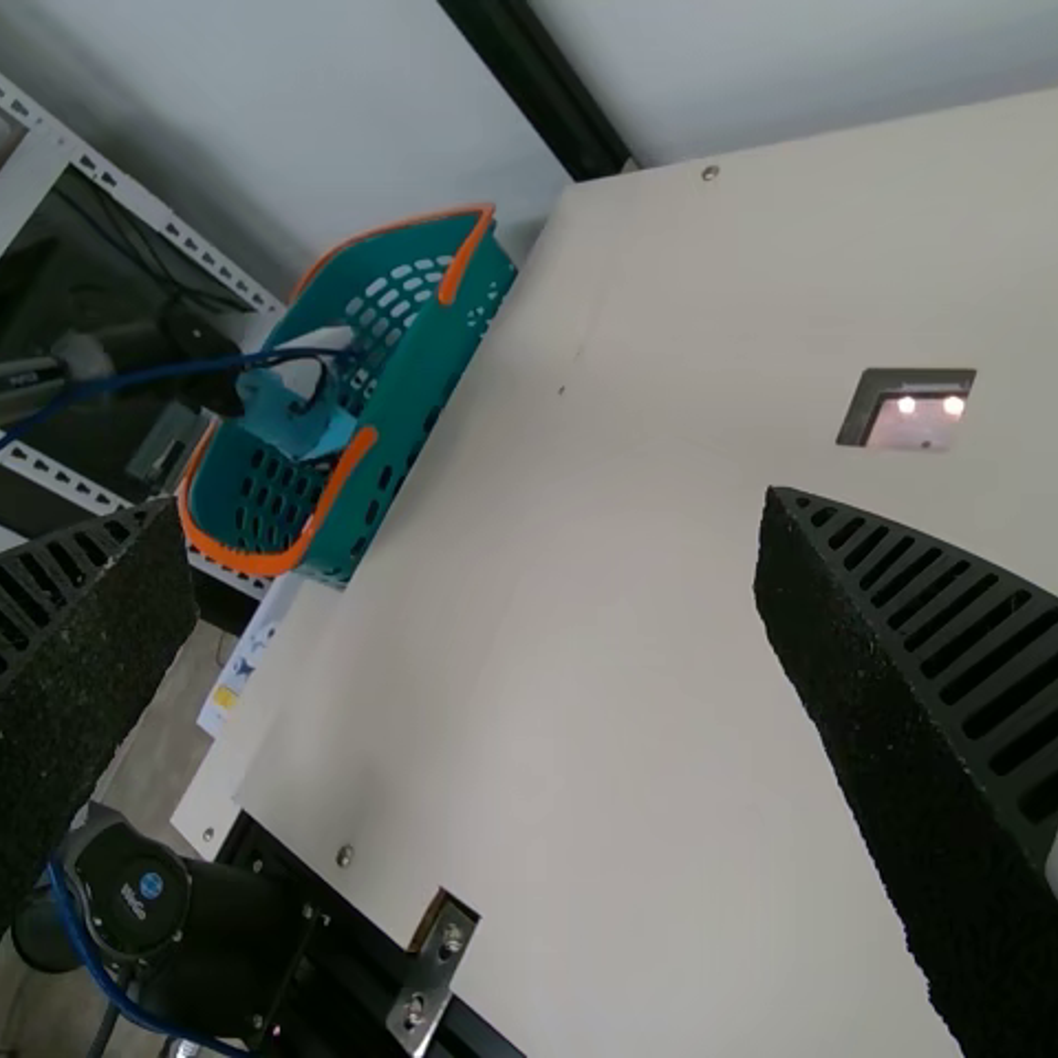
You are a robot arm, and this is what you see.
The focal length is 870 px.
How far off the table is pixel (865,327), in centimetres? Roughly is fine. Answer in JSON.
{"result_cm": 0}
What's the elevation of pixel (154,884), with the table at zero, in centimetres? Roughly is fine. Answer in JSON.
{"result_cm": 11}
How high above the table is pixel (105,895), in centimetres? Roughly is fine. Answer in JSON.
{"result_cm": 13}
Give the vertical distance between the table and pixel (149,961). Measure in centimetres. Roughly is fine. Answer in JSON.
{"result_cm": 9}
